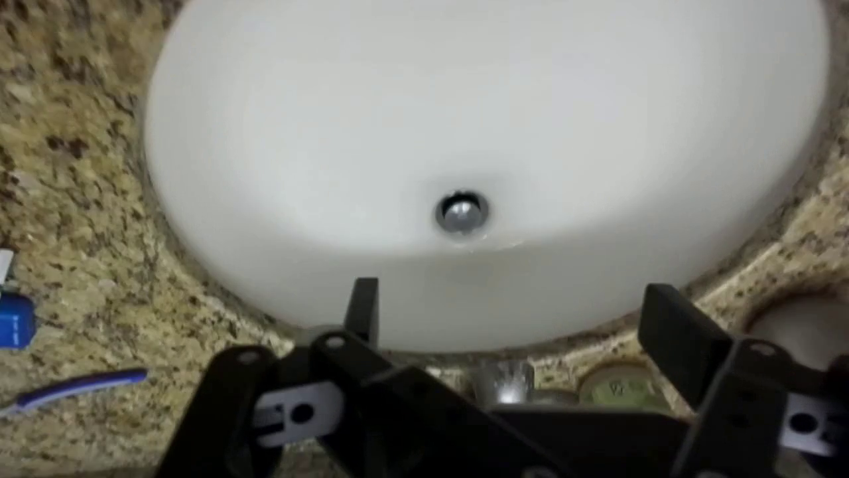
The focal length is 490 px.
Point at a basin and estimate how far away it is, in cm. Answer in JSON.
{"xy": [464, 99], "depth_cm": 29.7}
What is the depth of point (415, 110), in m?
0.299
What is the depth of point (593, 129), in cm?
31.2
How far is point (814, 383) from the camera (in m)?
0.113
